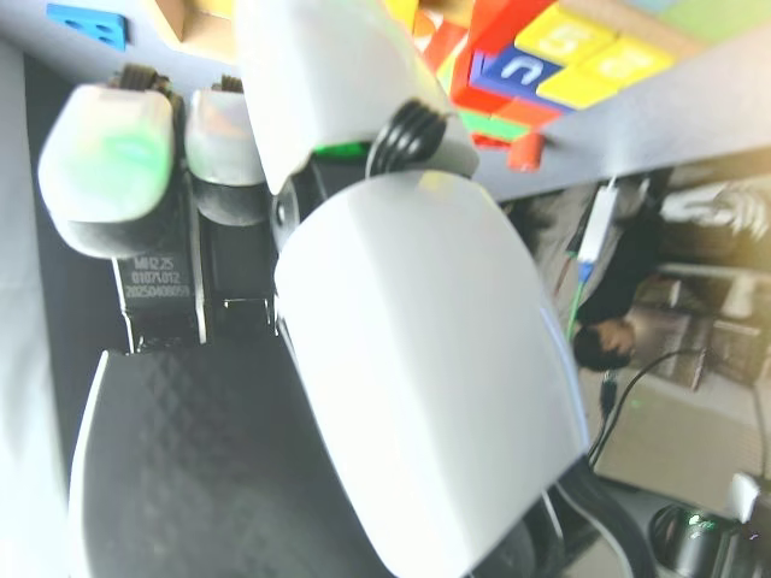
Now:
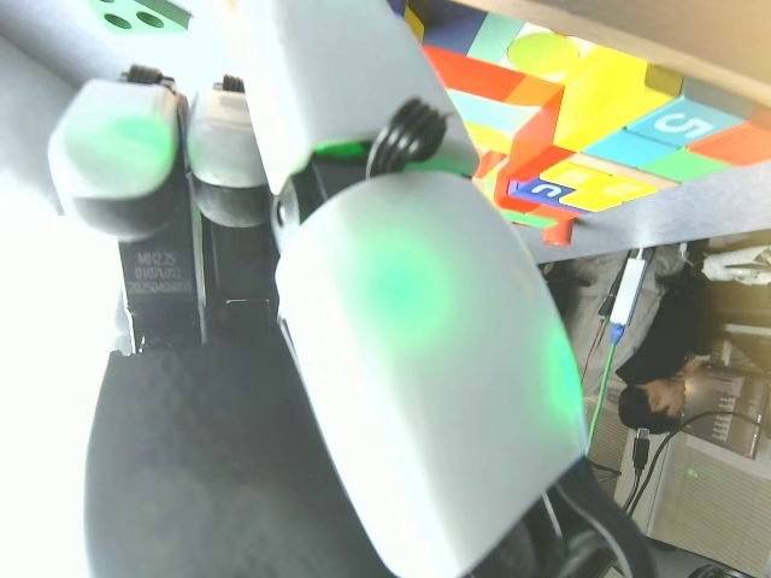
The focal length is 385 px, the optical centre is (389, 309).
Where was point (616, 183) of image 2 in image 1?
[619, 51]
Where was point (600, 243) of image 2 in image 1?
[570, 171]
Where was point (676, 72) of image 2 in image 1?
out of view
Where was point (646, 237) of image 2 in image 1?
[622, 162]
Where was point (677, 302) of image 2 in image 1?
[633, 243]
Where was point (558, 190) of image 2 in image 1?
[537, 70]
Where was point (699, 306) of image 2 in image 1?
[654, 247]
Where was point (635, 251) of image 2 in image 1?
[606, 181]
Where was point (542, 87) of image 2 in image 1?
out of view
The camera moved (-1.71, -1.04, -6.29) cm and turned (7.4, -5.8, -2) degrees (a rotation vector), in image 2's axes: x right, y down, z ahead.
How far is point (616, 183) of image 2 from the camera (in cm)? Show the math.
In image 1: (619, 51)
Lens distortion: too large to triangulate
Depth by eye ~ 21.2 cm
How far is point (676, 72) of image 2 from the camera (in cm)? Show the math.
In image 1: out of view, so can't triangulate
Depth by eye ~ 12.5 cm
